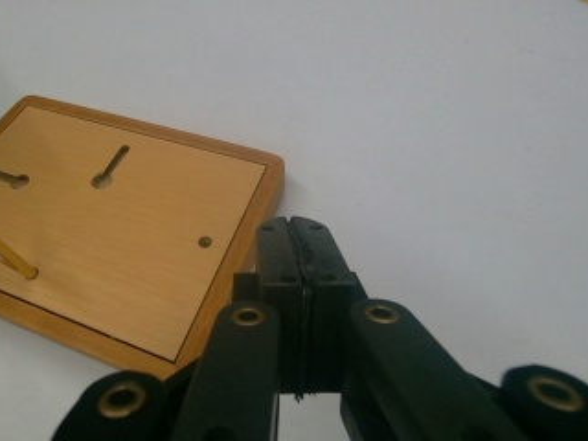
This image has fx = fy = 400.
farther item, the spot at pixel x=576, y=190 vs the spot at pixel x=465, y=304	the spot at pixel x=576, y=190
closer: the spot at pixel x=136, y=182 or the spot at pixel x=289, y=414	the spot at pixel x=289, y=414
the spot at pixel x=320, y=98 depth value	26.0 cm
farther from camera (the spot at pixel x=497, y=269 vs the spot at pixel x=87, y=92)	the spot at pixel x=87, y=92
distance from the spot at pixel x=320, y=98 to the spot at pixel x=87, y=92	15.8 cm
